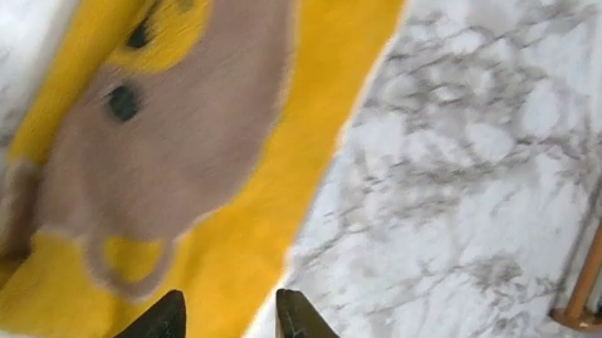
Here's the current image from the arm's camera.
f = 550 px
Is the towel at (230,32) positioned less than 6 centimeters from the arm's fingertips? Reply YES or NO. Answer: NO
